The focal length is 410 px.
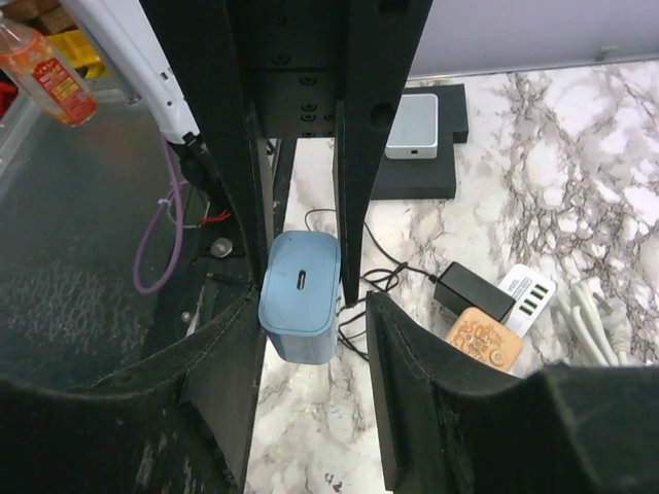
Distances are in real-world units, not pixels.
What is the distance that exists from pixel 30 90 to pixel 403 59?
805 mm

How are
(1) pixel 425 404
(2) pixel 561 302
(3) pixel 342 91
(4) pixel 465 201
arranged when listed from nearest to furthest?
(1) pixel 425 404, (3) pixel 342 91, (2) pixel 561 302, (4) pixel 465 201

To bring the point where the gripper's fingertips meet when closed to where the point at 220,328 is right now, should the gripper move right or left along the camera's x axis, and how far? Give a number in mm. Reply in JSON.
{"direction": "left", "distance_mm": 23}

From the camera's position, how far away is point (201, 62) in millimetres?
107

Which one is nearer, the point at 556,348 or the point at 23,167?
the point at 556,348

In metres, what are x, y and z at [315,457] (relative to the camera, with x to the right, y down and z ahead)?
(-0.017, 0.208, 0.402)

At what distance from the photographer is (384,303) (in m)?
0.13

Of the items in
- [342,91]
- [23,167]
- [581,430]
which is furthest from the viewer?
[23,167]

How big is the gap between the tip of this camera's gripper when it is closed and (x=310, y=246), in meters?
0.02

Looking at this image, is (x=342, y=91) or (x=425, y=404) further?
(x=342, y=91)

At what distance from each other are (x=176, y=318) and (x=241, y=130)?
0.44m

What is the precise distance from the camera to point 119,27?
367 millimetres

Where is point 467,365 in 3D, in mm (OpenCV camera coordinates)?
(27, 23, 79)

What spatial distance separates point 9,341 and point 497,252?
64.0cm

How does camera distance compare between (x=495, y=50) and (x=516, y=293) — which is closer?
(x=516, y=293)

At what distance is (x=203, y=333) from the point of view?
0.10 m

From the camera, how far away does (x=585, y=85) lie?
0.60m

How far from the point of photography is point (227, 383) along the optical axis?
9.7 cm

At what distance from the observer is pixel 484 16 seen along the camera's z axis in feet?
2.06

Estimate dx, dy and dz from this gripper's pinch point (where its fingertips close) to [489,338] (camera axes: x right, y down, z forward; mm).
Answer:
(140, 56, 195)

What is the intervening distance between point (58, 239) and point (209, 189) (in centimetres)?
27.7

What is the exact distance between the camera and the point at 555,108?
1.924ft

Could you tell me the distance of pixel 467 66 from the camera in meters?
0.70

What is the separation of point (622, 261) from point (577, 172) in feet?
0.45

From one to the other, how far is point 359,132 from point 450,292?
0.30m

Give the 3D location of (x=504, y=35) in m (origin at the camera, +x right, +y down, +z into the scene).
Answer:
(0.278, -0.348, 0.648)

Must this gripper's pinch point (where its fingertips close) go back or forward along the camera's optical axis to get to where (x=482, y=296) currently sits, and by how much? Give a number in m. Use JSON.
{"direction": "forward", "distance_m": 0.232}
